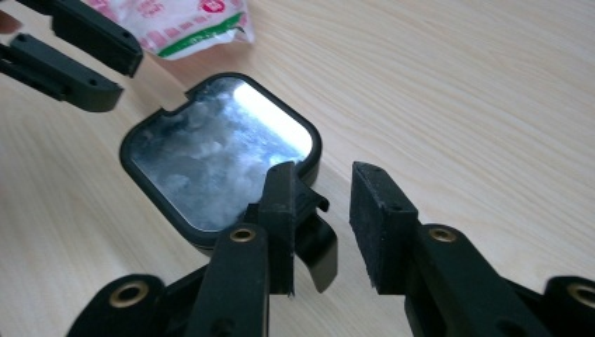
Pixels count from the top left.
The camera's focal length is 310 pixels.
The actual distance between the spot at pixel [449, 167] and the spot at pixel [228, 256] is close to 8 inches.
Comparing the spot at pixel [449, 167] with the spot at pixel [442, 80], the object at greater depth is the spot at pixel [442, 80].
Seen from the camera, the spot at pixel [578, 96] lies at a depth of 11 inches.
The spot at pixel [330, 274] sits deeper in the scene than the spot at pixel [228, 256], by 3 inches.
